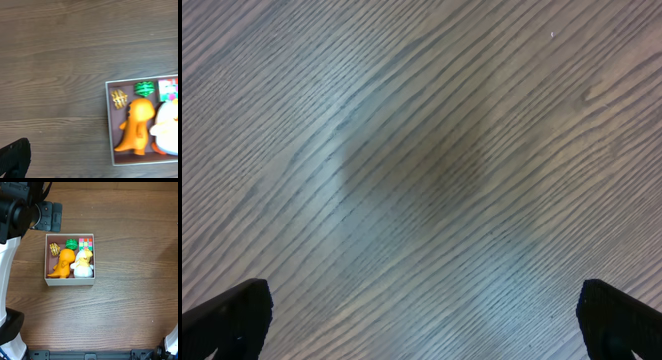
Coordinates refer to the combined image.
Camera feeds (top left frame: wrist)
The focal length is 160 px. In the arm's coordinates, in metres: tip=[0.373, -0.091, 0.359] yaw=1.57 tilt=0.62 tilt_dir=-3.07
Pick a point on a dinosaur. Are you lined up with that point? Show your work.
Dinosaur: pixel (134, 126)
Spot straight below the gripper: (115, 122)
Gap right in the picture: about 0.048 m
Gap up in the picture: about -0.007 m
Picture right, in the arm's axes = (cos(yaw), sin(yaw)) = (cos(1.57), sin(1.57)) = (0.001, 1.000)
Picture up, in the arm's axes = (-sin(yaw), cos(yaw)) = (-1.000, 0.001)
Move = gap right * picture right + gap up * picture up = 0.048 * (0.001, 1.000) + (-0.007) * (-1.000, 0.001) = (0.007, 0.048) m
New position = tip + move = (0.373, -0.091) + (0.007, 0.048) = (0.380, -0.043) m
Length of the move = sqrt(0.007^2 + 0.048^2) = 0.049 m
Lined up (within 0.02 m)? 0.049 >= 0.02, so no
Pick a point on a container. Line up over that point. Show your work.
Container: pixel (117, 117)
Spot straight below the gripper: (115, 122)
Gap right in the picture: about 0.006 m
Gap up in the picture: about 0.014 m
Picture right, in the arm's axes = (cos(yaw), sin(yaw)) = (cos(1.57), sin(1.57)) = (0.001, 1.000)
Picture up, in the arm's axes = (-sin(yaw), cos(yaw)) = (-1.000, 0.001)
Move = gap right * picture right + gap up * picture up = 0.006 * (0.001, 1.000) + 0.014 * (-1.000, 0.001) = (-0.014, 0.006) m
New position = tip + move = (0.373, -0.091) + (-0.014, 0.006) = (0.359, -0.085) m
Length of the move = sqrt((-0.014)^2 + 0.006^2) = 0.015 m
Lined up before the move (within 0.02 m)? 0.015 < 0.02, so yes
